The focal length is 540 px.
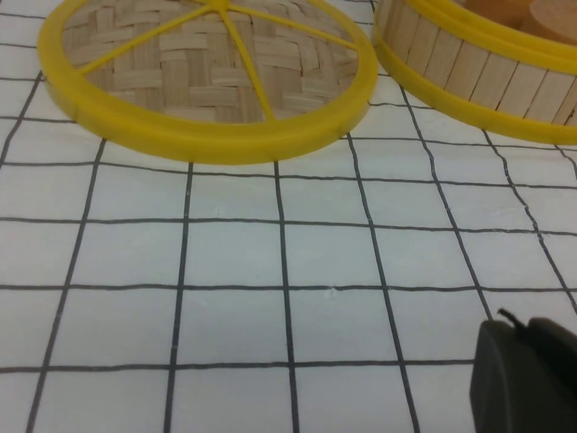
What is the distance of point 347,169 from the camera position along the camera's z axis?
1.028 feet

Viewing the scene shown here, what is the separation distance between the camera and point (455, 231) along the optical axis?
289 mm

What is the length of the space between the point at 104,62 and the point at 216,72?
0.06m

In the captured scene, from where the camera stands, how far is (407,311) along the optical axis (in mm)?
248

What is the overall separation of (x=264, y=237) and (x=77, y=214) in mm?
90

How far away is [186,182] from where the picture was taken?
11.41 inches

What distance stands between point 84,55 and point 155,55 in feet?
0.14

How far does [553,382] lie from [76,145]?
27.2cm

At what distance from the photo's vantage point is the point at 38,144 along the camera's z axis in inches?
11.71

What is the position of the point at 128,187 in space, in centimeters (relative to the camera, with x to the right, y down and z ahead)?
(-8.2, -1.5, 28.3)

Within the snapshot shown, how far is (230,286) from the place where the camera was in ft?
0.81

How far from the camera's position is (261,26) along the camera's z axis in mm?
352

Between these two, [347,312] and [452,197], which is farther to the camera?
[452,197]

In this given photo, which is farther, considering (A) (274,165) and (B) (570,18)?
(B) (570,18)

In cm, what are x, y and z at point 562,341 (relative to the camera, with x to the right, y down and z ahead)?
(5.2, 2.4, 10.2)

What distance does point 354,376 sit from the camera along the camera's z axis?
8.72 inches

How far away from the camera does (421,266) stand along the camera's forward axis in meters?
0.27

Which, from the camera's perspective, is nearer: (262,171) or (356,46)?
(262,171)

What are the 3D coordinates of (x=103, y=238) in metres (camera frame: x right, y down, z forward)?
(-0.086, 0.010, 0.257)

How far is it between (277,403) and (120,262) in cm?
9.6

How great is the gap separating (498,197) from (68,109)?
0.25 m

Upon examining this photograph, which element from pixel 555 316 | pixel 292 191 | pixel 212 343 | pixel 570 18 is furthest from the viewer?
pixel 570 18

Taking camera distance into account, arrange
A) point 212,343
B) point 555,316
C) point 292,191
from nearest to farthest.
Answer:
point 212,343, point 555,316, point 292,191
